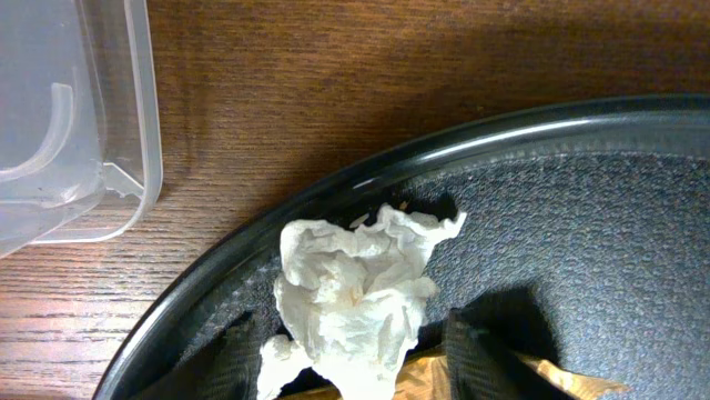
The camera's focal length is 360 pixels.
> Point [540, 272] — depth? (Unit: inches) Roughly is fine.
~5 in
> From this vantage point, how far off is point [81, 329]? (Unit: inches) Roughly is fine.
~5 in
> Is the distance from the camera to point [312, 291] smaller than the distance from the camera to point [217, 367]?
Nope
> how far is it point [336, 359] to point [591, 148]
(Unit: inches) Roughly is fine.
~4 in
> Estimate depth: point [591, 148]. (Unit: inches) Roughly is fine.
~4 in
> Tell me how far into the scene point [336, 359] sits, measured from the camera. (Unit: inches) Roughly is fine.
~4 in
